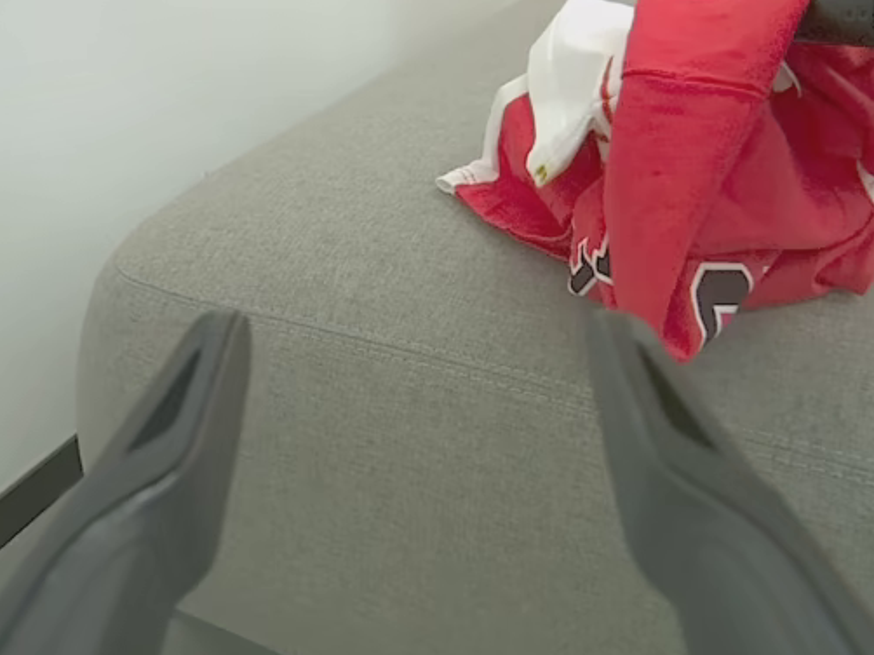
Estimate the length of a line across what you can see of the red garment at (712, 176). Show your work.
Actual size ~ 15.5 cm
Edge pixels: (574, 290), (867, 49)
Apparent size = sqrt((867 - 574)**2 + (290 - 49)**2) = 379 px
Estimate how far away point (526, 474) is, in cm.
36.3
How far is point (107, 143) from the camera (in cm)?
75.6
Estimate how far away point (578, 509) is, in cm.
35.5
